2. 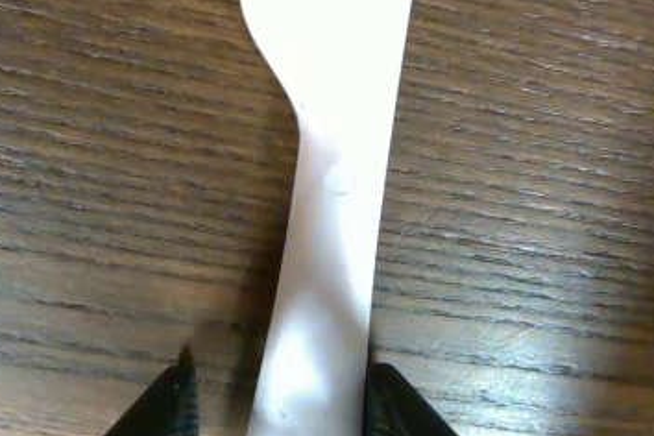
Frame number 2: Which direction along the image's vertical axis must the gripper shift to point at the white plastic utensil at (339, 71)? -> Up, in its own frame.
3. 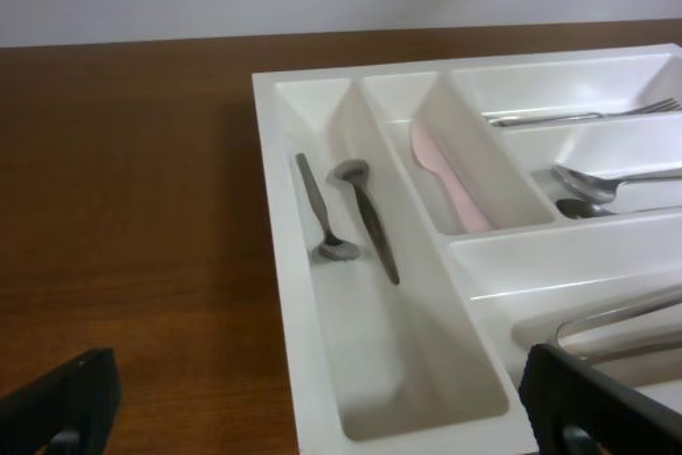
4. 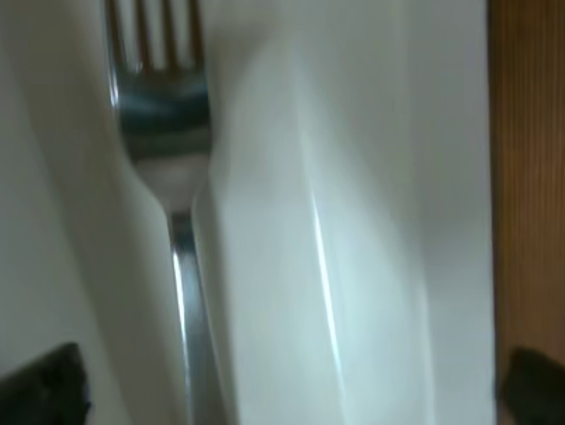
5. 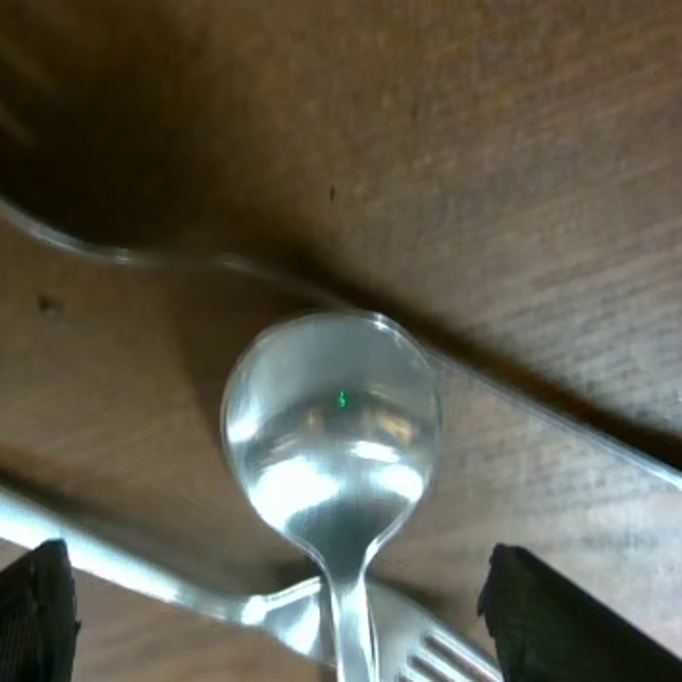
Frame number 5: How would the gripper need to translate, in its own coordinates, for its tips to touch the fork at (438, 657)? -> Move 39 mm right, 59 mm down and 33 mm forward.
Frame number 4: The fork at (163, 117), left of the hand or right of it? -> Left, that's it.
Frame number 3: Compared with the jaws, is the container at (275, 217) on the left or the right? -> It's left for the container at (275, 217).
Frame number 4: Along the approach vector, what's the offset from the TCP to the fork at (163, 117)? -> Estimated 50 mm.
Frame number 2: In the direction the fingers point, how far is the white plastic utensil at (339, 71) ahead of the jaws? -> Something like 11 mm.
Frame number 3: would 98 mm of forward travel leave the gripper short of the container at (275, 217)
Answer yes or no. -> Yes.
